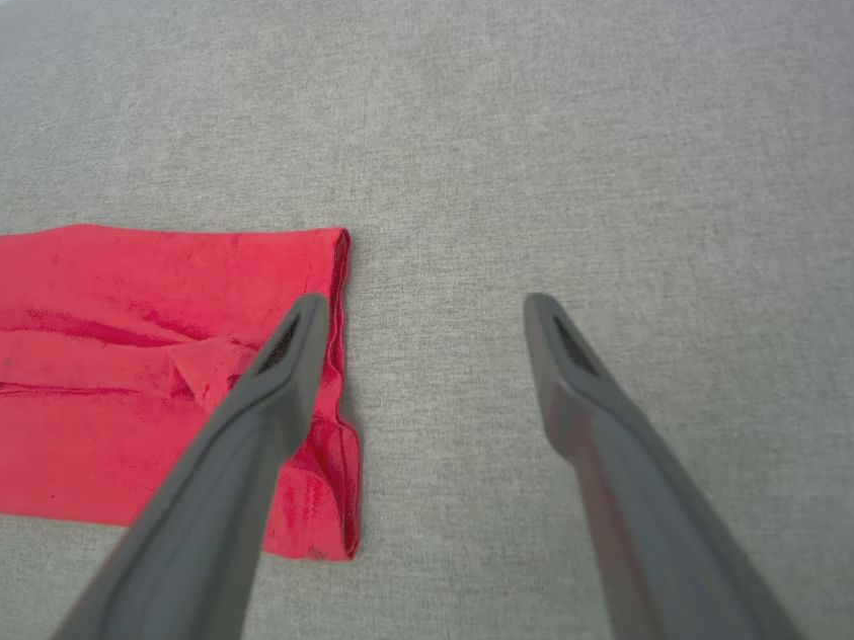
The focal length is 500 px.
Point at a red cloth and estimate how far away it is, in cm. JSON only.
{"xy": [93, 326], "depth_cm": 22.9}
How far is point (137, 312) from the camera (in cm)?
22.6
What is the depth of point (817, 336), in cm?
17.4
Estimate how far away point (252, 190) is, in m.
0.25
